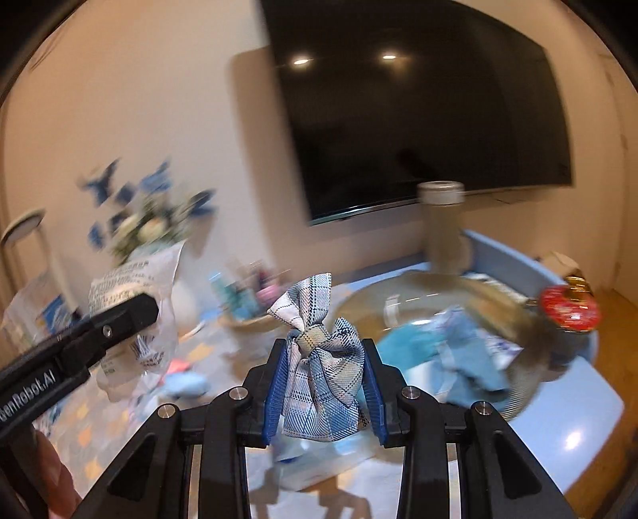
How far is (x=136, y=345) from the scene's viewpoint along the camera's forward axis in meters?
0.105

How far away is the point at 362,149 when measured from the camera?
379 millimetres

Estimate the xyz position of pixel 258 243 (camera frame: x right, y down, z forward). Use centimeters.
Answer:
(-13.8, -8.5, 51.9)

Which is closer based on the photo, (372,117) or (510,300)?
(510,300)

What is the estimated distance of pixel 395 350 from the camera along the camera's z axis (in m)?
0.269

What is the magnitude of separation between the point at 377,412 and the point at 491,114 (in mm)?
638

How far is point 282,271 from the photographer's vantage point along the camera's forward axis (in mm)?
557

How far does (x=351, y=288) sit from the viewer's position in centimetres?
51.5

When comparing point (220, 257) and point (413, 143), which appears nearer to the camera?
point (413, 143)

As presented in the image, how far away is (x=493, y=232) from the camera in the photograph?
0.621 m

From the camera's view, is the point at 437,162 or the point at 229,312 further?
the point at 437,162

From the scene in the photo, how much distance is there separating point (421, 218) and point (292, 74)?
44.0 cm

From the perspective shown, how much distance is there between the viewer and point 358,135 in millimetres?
366

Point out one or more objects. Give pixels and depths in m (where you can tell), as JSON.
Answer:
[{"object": "television", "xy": [419, 104], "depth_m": 0.349}, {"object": "red ornament", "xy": [570, 309]}, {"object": "blue tray", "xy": [558, 407]}, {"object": "glass lid", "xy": [398, 303]}, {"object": "blue plaid bow", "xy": [319, 359], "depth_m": 0.102}, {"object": "flower vase", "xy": [159, 231], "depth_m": 0.375}]

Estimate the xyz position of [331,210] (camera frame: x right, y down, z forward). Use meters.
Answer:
(0.017, -0.125, 0.418)

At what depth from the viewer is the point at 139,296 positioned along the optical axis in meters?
0.110

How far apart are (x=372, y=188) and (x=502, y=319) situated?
12.34 inches

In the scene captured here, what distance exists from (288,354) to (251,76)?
1.738 feet
